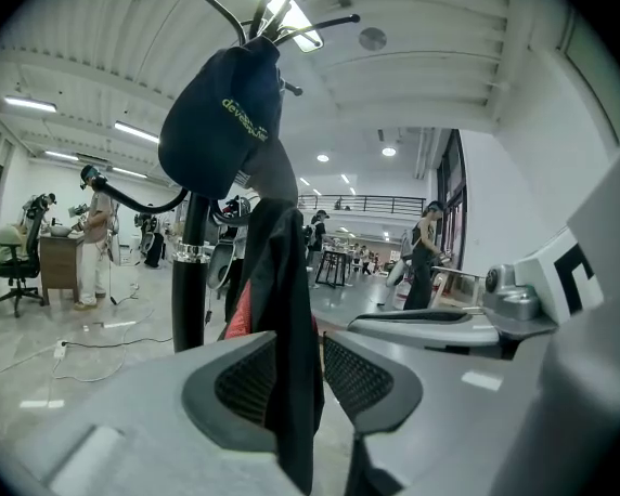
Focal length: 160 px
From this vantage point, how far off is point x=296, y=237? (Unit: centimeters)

about 13.8 centimeters

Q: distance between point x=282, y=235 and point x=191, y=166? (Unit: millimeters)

about 138 millimeters

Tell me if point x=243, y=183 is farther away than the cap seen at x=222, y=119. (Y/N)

Y

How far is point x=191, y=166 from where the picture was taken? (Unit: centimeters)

about 14.7 centimeters

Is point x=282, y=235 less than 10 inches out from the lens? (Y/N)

Y

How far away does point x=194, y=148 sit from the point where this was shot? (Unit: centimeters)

about 14.0 centimeters

